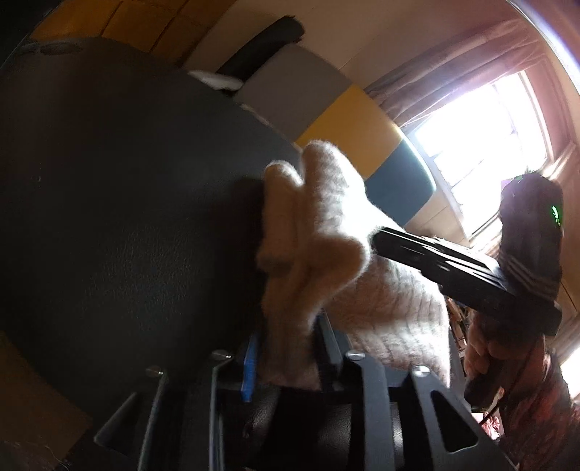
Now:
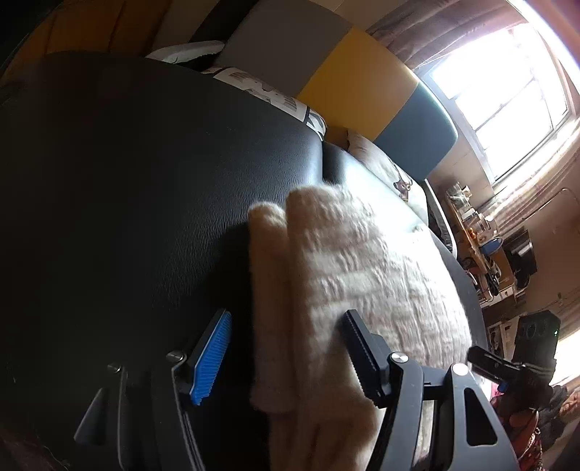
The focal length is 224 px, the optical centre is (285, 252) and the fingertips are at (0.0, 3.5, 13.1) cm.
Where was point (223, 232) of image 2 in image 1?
[235, 180]
